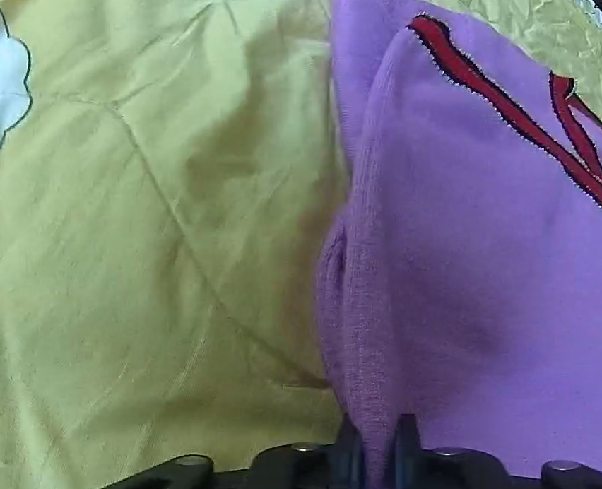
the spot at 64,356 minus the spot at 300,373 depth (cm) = -3.3
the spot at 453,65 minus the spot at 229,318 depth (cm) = 11.4
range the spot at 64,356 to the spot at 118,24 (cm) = 11.7
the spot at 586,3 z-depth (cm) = 60.7
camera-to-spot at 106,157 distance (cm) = 15.1
